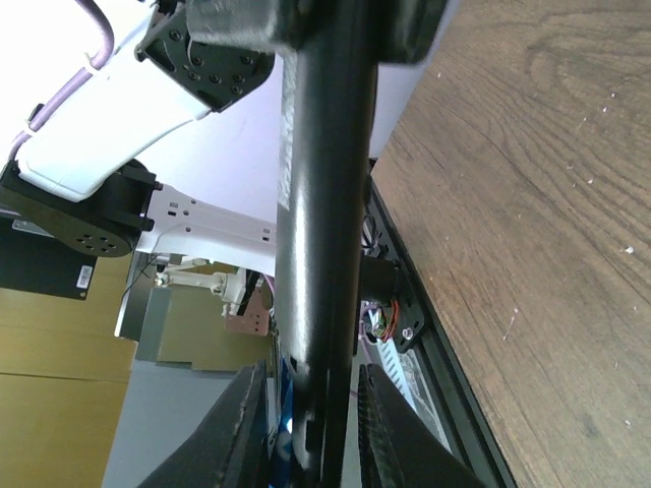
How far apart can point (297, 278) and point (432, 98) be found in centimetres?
58.5

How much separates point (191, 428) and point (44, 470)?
1.024 metres

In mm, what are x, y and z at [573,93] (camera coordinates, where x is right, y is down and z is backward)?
(229, -138, -360)

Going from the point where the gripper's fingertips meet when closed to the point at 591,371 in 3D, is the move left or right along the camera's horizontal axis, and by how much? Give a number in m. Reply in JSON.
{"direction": "right", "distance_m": 0.199}

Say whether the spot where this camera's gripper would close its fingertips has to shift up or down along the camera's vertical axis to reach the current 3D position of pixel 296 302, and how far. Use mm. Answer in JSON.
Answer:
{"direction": "up", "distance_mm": 23}

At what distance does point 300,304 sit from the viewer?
0.243 feet

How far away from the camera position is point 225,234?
17.12 inches

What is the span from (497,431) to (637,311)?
6.38 inches

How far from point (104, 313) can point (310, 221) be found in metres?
3.890

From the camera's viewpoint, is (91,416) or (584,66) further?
(91,416)

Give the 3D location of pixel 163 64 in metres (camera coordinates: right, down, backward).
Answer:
(-0.094, -0.105, -0.230)

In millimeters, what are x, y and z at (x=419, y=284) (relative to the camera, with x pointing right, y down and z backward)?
(126, 53, -520)

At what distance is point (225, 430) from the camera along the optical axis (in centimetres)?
6.3

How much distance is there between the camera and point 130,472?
9.329ft

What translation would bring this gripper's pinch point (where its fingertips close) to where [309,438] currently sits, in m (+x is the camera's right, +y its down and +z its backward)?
(-0.004, 0.006, 0.013)

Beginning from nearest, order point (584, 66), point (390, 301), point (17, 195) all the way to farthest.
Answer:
point (17, 195) → point (584, 66) → point (390, 301)

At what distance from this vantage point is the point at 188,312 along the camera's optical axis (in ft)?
11.488

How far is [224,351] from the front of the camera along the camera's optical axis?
11.538ft

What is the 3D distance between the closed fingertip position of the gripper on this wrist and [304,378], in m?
0.019

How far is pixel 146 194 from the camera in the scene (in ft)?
1.323

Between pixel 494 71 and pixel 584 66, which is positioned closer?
pixel 584 66

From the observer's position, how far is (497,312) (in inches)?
15.28

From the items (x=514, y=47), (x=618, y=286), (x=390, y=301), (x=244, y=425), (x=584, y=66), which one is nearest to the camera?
(x=244, y=425)

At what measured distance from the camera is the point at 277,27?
0.203 ft

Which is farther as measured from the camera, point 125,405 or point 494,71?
point 125,405

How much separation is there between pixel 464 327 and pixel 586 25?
1.024 feet

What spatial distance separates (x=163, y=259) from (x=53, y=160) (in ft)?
2.638
